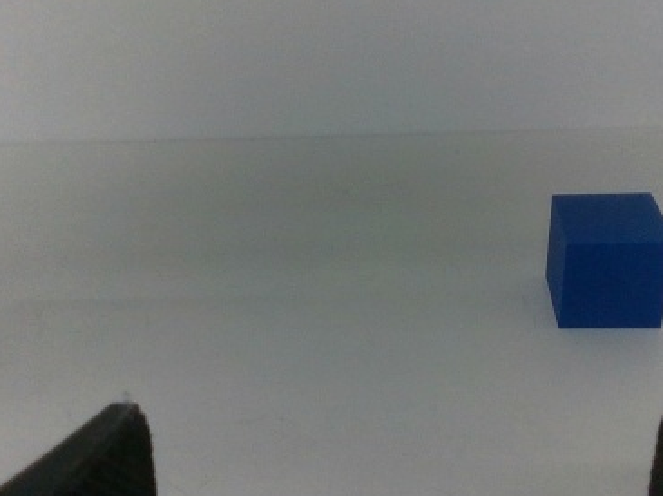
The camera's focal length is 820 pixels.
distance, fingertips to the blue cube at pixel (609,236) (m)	0.296
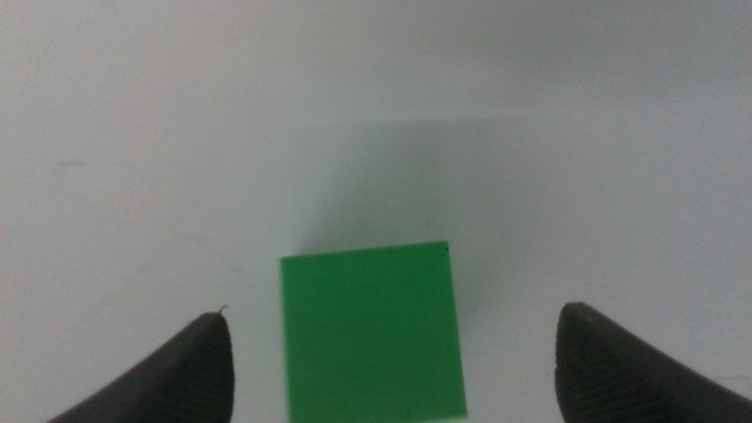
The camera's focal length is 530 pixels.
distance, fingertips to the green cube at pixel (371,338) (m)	0.027
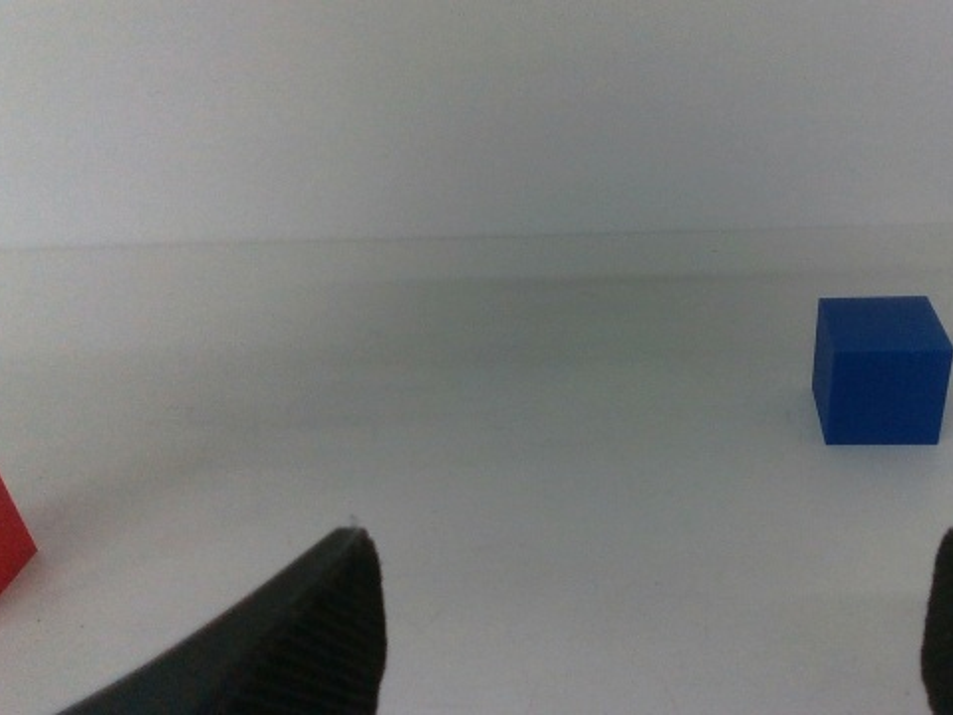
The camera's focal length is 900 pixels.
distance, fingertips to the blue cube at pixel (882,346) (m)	0.296
